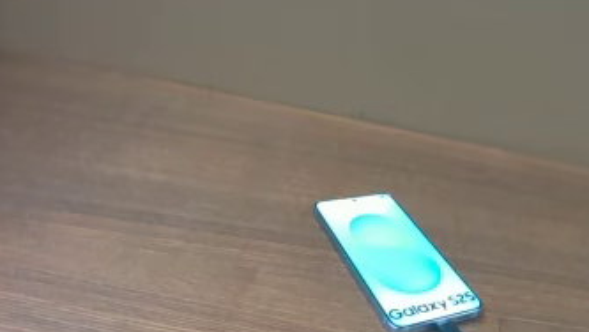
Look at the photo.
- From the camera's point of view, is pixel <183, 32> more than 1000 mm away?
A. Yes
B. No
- B.
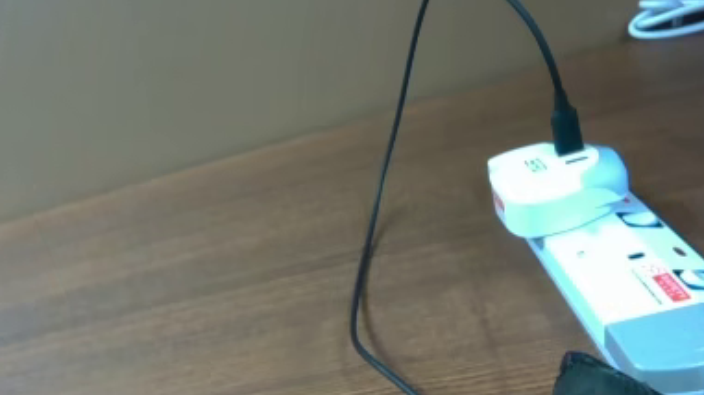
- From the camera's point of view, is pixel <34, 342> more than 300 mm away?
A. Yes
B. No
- A.
